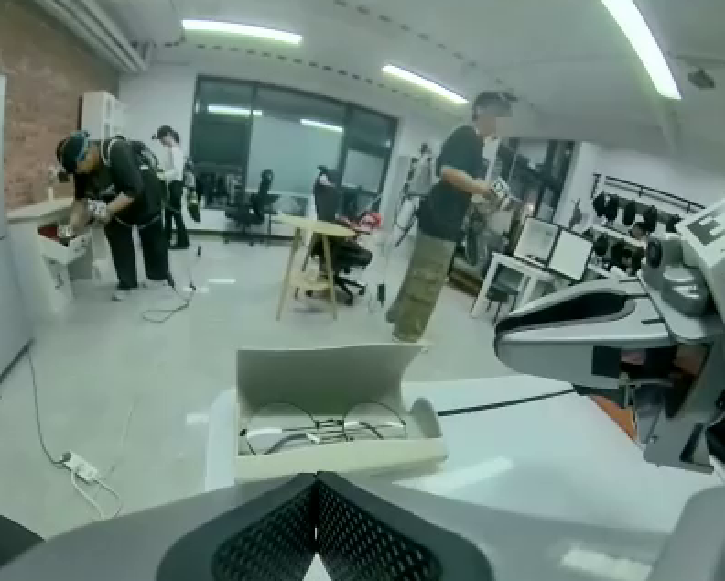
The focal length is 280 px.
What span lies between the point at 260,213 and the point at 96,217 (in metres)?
2.965

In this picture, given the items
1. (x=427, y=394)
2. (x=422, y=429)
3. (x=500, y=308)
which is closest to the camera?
(x=422, y=429)

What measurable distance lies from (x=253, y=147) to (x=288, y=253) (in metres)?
2.029

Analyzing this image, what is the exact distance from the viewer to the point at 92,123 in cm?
201.6

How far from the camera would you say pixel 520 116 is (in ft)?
12.369

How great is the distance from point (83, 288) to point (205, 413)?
1.877 m

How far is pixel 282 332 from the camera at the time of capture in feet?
6.138

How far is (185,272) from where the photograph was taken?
2.473 meters

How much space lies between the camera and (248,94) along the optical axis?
387.4 centimetres

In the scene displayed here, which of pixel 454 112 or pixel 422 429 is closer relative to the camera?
pixel 422 429

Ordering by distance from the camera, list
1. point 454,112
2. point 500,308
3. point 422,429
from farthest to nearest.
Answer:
point 454,112
point 500,308
point 422,429

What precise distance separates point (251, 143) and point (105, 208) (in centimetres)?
341.5

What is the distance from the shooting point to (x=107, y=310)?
4.867 feet

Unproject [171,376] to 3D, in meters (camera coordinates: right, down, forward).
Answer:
(-0.973, 0.426, 1.154)

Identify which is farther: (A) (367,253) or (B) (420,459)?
(A) (367,253)

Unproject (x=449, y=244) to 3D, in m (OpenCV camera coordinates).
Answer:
(0.562, -0.299, 1.796)

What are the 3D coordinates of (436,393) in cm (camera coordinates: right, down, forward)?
(8.8, 11.5, 30.3)

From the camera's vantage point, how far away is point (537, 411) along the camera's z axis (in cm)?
31.4

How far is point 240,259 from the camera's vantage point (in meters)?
3.221

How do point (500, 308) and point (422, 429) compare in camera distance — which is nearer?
point (422, 429)

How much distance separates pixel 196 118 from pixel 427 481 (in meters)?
5.264

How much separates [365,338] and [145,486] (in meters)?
1.693

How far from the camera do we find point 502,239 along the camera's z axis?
5.913m
